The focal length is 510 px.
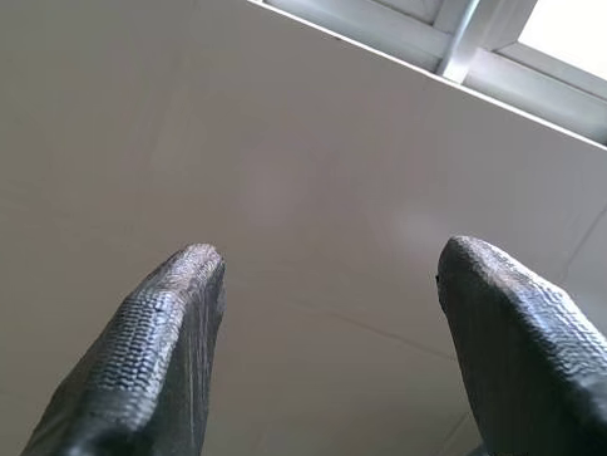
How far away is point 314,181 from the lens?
433 mm

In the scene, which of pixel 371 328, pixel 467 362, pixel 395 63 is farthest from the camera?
pixel 371 328

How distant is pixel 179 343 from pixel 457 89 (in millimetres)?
382

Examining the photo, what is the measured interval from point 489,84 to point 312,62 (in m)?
0.185

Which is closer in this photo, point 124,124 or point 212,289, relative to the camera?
point 212,289

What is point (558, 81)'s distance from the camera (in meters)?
0.479

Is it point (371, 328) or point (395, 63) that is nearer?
point (395, 63)

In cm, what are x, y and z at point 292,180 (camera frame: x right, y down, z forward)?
(-0.9, -4.0, 43.3)

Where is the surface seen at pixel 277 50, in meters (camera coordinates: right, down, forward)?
(-0.020, -0.137, 0.394)

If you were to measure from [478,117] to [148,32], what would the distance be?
0.881 ft

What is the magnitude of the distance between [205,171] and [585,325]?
0.388m

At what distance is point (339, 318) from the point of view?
0.486m

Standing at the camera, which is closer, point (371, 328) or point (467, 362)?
point (467, 362)

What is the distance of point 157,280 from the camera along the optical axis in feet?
0.259

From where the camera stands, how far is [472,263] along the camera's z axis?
0.090 metres

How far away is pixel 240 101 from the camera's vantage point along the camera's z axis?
1.341 feet

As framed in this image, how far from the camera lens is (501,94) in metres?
0.481

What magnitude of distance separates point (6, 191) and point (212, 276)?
437mm

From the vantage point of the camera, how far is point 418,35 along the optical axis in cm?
46.5

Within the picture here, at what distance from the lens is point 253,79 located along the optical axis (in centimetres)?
40.2

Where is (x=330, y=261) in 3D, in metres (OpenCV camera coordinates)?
(0.024, 0.031, 0.462)

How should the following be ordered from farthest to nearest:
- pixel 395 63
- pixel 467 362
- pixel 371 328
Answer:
pixel 371 328 > pixel 395 63 > pixel 467 362

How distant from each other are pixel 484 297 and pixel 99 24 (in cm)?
39.8
